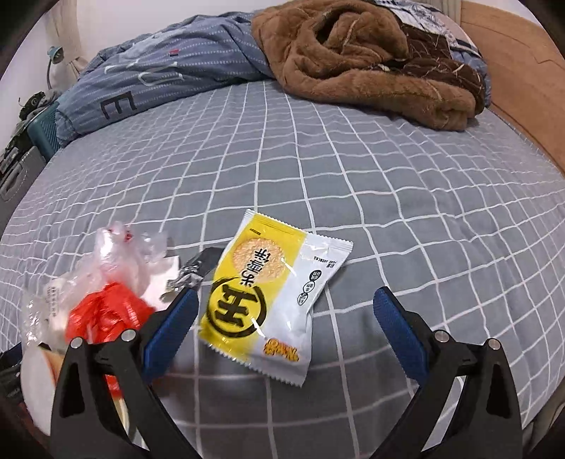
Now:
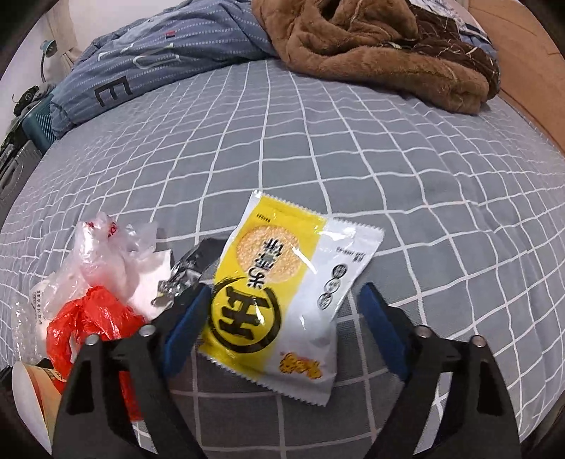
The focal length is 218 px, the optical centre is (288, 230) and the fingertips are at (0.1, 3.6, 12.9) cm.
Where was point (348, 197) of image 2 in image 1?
[330, 214]
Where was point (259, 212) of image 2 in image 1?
[251, 227]
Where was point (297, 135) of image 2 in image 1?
[289, 158]
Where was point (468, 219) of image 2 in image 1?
[443, 230]
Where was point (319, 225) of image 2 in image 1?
[301, 238]
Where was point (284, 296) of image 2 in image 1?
[270, 293]
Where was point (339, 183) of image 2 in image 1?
[323, 201]
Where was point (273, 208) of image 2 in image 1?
[263, 224]
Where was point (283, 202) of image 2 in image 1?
[271, 219]
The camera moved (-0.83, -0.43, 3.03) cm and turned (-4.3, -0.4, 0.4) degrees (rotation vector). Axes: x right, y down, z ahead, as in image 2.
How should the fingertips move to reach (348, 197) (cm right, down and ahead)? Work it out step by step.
Same point in image 1: (330, 214)
Lens distortion: too large to triangulate
Depth by eye ≈ 16.8 cm
Right of the camera ≈ 4.8 cm
Down from the camera ≈ -2.6 cm
Offset = (right, down, depth) − fingertips = (4.8, -2.6, 16.8) − (0.1, 3.6, 12.9) = (4.7, -6.2, 3.9) cm
If I closed now, would that point be between the fingertips? no
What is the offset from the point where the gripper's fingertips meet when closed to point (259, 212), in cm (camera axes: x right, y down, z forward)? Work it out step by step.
Same point in image 1: (251, 227)
Lens distortion: small
Corrected for the turn = (251, 227) rotated by (4.3, 0.4, -0.4) degrees = (252, 211)
Disparity in x = 252 − 259 = -7 px, too small to triangulate
Depth by eye ≈ 14.0 cm
Right of the camera = (x − centre x) × depth / focal length = (259 − 288) × 14.0 / 218 = -1.9 cm
Down from the camera = (y − centre y) × depth / focal length = (212 − 230) × 14.0 / 218 = -1.2 cm
Offset = (right, down, depth) − fingertips = (-1.9, -1.2, 14.0) − (0.1, 3.6, 12.9) = (-2.0, -4.8, 1.1) cm
If I closed now, would that point be between the fingertips? no
